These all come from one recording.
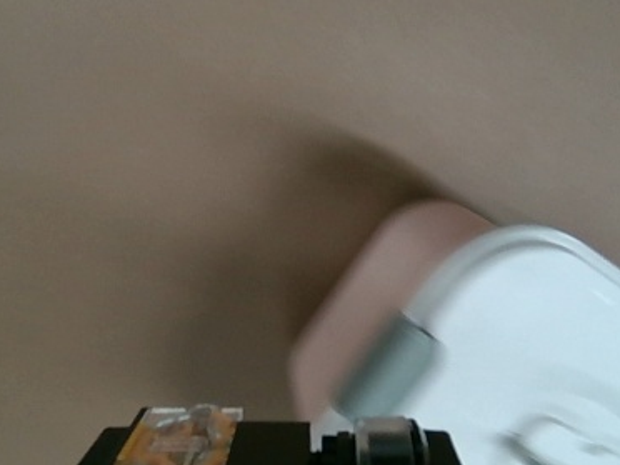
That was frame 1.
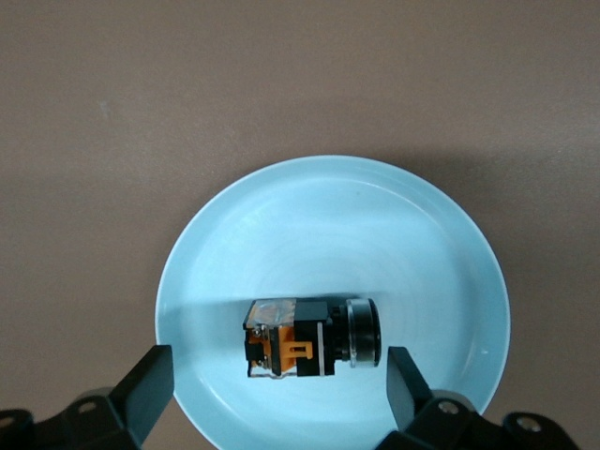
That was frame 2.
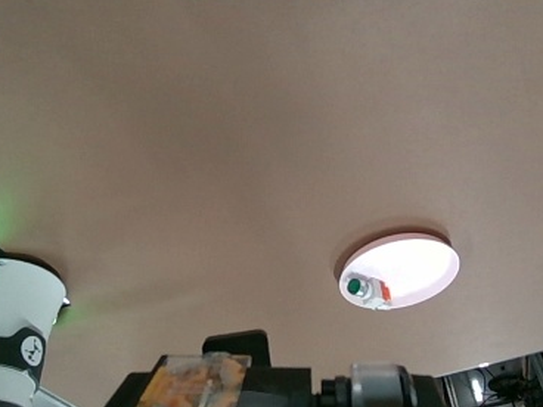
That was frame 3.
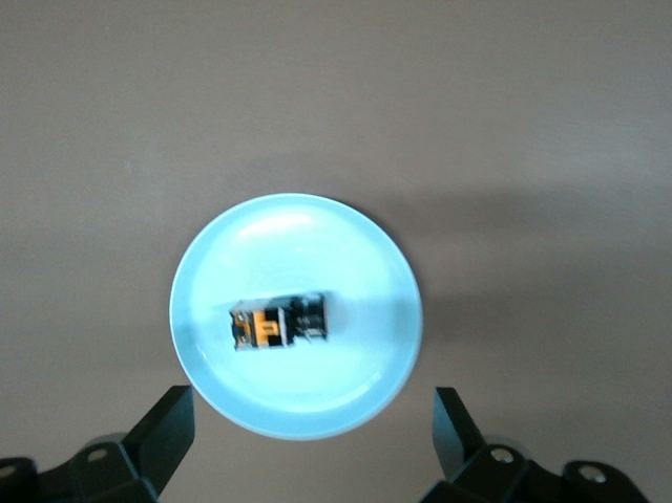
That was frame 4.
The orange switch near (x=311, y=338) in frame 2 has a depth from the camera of 0.175m.
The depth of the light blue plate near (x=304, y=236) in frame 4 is 0.300m.
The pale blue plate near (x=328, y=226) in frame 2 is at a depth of 0.194m.
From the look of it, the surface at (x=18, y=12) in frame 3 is 0.509m from the camera.
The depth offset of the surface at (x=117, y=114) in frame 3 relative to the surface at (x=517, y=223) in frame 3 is -0.205m.
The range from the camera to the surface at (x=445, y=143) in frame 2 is 0.191m.
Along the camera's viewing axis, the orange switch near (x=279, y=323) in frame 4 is 0.281m out.
